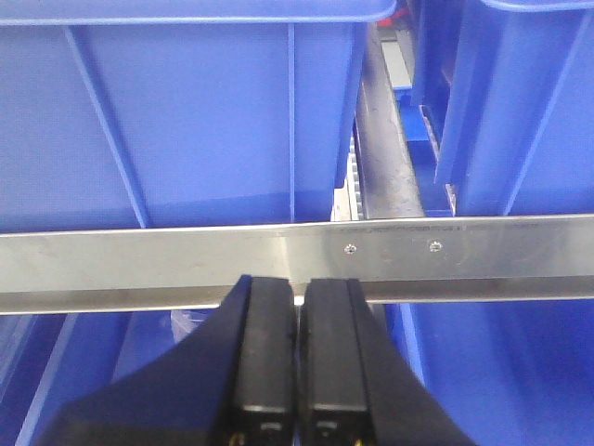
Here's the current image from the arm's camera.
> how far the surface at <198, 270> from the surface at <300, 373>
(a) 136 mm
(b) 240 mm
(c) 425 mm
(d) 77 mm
b
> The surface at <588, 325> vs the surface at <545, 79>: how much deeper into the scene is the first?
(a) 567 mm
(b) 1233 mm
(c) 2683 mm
a
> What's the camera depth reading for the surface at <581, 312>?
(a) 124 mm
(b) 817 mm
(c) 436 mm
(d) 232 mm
b
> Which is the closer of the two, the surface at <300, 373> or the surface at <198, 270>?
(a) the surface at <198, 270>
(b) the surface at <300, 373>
b
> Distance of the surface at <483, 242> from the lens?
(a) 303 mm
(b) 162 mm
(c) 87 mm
a
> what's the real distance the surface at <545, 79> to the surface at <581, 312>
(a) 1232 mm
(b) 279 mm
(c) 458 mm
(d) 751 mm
d
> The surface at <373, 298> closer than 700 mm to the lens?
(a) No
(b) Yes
b
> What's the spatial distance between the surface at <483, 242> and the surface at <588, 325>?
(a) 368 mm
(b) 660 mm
b
